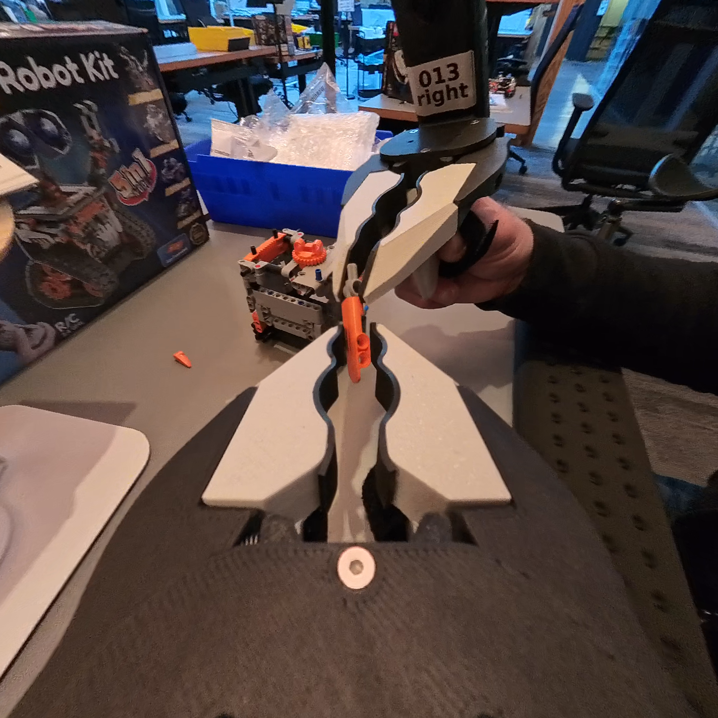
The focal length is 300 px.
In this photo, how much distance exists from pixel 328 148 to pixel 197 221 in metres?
0.22

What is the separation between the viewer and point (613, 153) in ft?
4.73

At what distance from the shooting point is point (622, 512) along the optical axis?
0.20 meters

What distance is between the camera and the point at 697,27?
1.08 m

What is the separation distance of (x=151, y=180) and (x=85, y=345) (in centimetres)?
20.5

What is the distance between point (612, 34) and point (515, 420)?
25.129 ft

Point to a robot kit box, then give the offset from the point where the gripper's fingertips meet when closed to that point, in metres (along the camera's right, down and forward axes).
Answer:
(89, 163), offset (-0.262, -0.175, 0.141)

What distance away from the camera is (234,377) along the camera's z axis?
0.30m

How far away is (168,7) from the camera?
4.82 meters

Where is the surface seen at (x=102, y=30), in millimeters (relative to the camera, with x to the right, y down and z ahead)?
(-235, -301, 276)

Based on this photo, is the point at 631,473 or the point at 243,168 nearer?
the point at 631,473

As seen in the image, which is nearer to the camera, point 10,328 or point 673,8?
point 10,328

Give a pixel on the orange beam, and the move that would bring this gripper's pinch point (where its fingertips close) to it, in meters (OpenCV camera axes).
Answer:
(355,341), offset (-0.002, 0.008, -0.020)

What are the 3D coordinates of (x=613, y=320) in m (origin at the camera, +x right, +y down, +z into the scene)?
(0.227, -0.034, 0.268)

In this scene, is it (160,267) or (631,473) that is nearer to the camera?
(631,473)

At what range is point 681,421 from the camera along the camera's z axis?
1.11m

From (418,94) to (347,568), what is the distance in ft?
0.83

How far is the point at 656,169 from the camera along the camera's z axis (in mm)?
447

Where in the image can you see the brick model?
(289,289)

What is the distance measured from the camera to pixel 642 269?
10.23 inches
